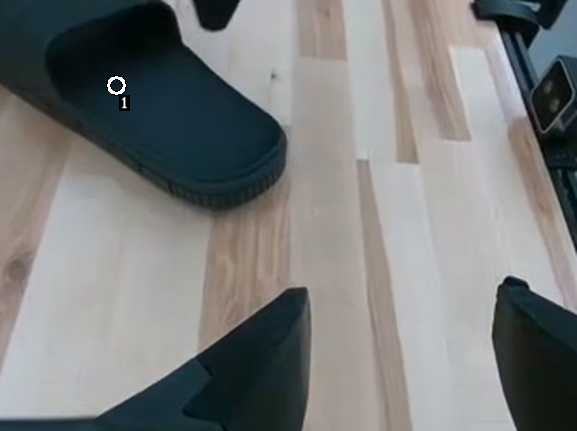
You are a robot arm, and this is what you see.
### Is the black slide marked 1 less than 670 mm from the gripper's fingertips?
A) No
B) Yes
B)

